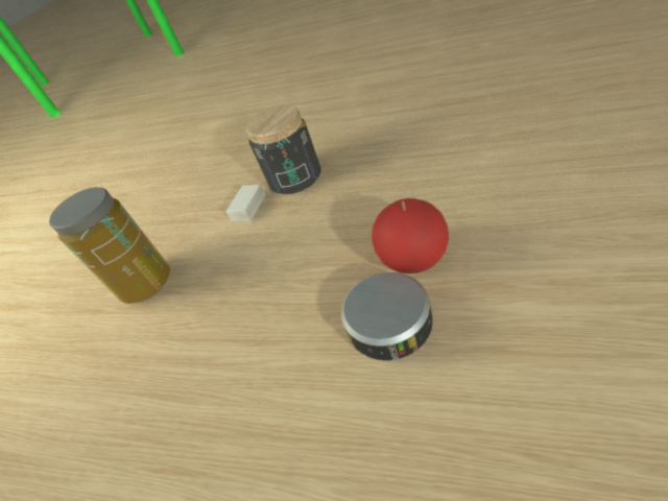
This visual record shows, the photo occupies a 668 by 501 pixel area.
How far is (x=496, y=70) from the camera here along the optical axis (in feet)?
2.390

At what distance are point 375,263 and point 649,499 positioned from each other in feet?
0.998

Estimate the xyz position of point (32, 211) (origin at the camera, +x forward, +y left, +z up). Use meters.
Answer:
(0.820, 0.566, 0.074)

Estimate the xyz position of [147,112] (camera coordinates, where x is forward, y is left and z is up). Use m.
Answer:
(1.021, 0.436, 0.324)

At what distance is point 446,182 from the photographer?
56.4 cm

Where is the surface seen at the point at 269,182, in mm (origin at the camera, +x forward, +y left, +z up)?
(629, 93, 99)

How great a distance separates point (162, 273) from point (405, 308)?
32.7 centimetres

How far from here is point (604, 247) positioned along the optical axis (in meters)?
0.431

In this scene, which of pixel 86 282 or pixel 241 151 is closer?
pixel 86 282

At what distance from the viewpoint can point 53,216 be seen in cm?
48.5

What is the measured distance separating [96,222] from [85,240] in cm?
2.3

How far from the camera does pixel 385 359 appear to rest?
0.402 metres

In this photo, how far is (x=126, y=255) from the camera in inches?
20.07

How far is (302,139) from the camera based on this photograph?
588 mm

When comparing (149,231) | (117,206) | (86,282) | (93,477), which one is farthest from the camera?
(149,231)

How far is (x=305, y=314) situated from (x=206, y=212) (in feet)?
0.922

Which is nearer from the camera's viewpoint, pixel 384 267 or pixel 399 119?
pixel 384 267

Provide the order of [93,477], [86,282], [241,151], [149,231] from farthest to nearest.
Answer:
1. [241,151]
2. [149,231]
3. [86,282]
4. [93,477]

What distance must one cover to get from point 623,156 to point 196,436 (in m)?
0.558

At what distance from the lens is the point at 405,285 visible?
420mm

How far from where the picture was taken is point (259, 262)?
55.1 centimetres

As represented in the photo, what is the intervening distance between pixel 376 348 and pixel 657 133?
43.9cm
